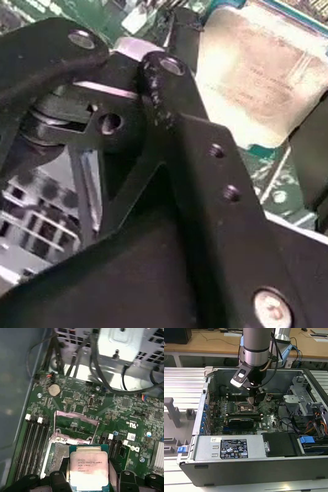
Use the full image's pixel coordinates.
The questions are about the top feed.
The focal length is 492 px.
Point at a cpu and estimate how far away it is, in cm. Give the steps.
Position in the image: (261, 69)
Edge pixels: (200, 39), (315, 103)
Size in pixels = √((315 − 200)² + (103 − 39)²) = 132 px
Actual size ≈ 4.1 cm
Depth = focal length × actual size ÷ size in pixels = 492 × 4.1 ÷ 132 = 15.3 cm
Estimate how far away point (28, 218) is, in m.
0.285
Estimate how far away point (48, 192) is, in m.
0.297
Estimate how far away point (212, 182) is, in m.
0.078
